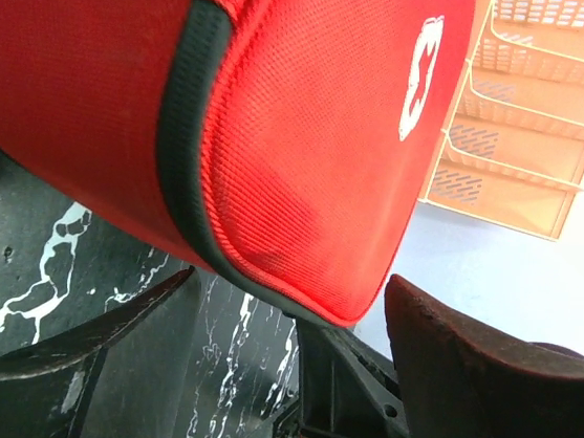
Would you say the spot at (17, 313) is behind the spot at (239, 397), depth-wise, from the camera's view? Format: JSON
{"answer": false}
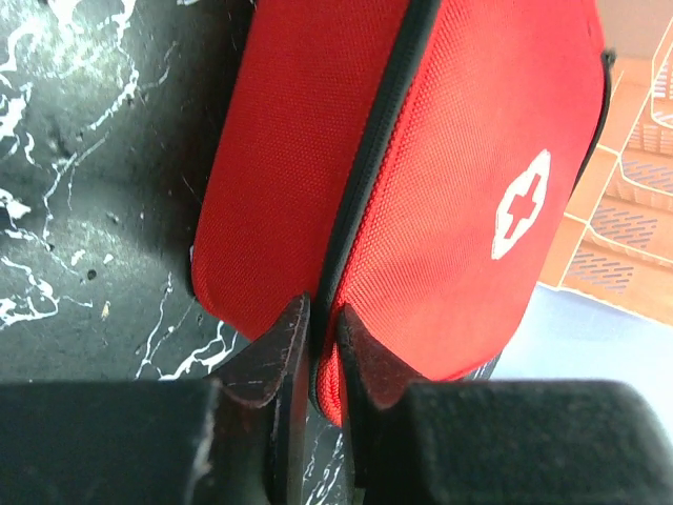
Would you say the spot at (82, 455) is behind the spot at (274, 471), depth-wise, from the camera's view? Format: JSON
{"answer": false}
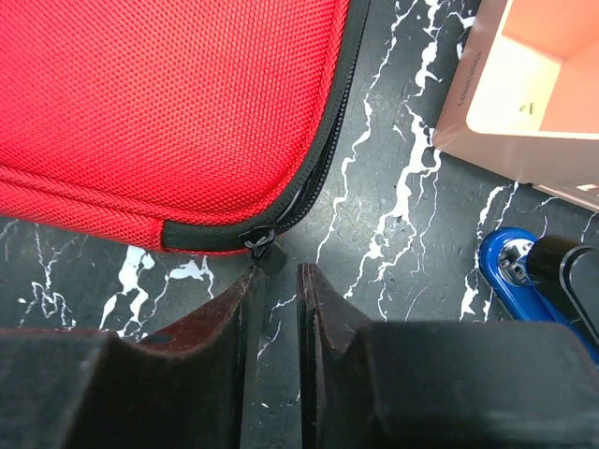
Would you say the spot at (45, 210) is behind the spot at (401, 74), depth-wise, from the camera's view? Format: JSON
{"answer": false}
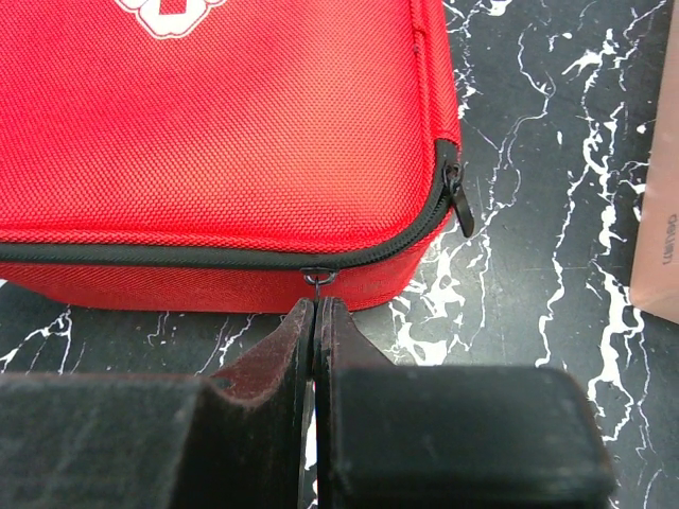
Would you say the spot at (65, 360) is behind the spot at (394, 154), depth-wise, from the camera's view? Format: JSON
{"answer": true}
